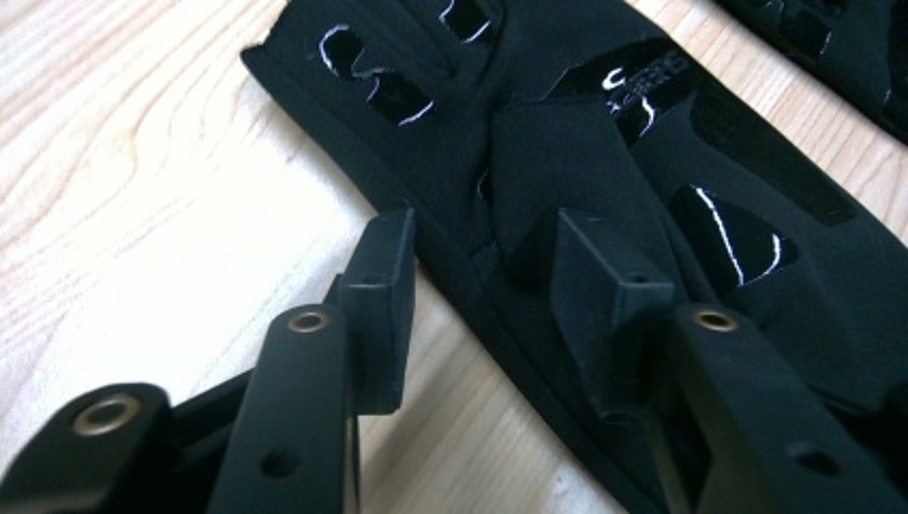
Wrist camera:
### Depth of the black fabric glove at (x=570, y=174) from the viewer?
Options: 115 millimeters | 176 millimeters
115 millimeters

